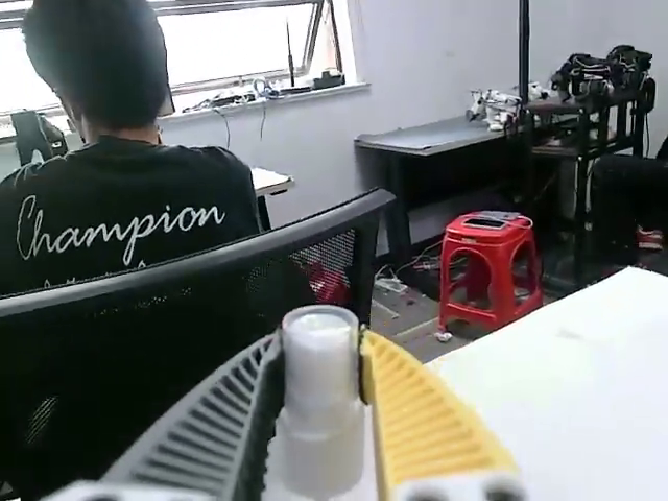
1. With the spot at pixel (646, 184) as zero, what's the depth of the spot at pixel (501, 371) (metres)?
-1.22 metres
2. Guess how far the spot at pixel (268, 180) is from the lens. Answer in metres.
1.63 metres
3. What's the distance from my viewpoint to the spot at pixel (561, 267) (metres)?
2.15 metres
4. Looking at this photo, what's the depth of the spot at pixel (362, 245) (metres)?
0.53 metres
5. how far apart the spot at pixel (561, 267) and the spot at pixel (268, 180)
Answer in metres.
1.40 metres
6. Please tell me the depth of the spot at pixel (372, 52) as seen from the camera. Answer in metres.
2.16 metres
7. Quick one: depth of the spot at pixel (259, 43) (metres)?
2.15 metres
